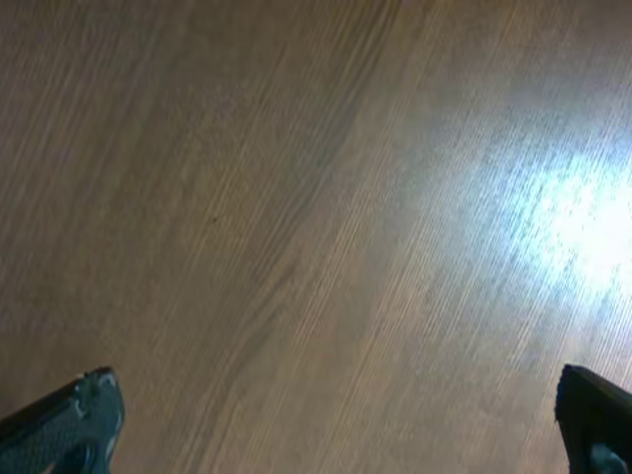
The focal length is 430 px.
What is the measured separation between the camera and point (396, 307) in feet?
1.032

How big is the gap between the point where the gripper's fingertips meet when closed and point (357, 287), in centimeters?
21.9

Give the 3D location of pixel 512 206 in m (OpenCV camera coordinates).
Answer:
(0.151, -0.024, 0.321)

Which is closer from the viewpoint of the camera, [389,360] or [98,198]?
[98,198]

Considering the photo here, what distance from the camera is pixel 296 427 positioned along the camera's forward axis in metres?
0.310

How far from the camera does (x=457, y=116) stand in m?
0.316

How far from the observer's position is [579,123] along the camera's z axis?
0.325m

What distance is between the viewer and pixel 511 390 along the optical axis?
324 mm

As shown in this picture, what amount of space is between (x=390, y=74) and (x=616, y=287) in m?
0.245

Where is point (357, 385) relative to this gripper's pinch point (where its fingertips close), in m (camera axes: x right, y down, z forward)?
(0.028, 0.074, 0.218)

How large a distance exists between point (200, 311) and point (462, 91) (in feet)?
0.821

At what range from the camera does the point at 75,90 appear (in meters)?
0.292

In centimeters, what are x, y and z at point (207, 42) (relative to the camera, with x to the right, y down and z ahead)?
(-7.6, -13.6, 29.9)

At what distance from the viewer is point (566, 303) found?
1.072 ft

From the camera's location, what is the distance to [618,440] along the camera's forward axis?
74mm

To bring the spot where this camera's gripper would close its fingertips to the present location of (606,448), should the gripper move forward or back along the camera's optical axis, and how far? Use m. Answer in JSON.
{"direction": "back", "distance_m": 0.018}

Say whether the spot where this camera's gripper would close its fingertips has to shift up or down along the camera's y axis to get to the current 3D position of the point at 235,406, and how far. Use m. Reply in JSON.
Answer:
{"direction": "down", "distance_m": 0.086}

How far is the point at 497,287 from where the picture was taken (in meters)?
0.321

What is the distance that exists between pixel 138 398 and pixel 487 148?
31.1 centimetres

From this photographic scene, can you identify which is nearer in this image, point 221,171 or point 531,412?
point 221,171

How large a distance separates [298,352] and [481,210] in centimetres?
17.2

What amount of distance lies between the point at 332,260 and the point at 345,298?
0.030 m

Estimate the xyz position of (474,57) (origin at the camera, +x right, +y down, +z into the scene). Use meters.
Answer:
(0.120, -0.135, 0.316)

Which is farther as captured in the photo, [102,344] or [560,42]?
[560,42]

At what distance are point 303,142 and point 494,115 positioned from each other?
14.7cm
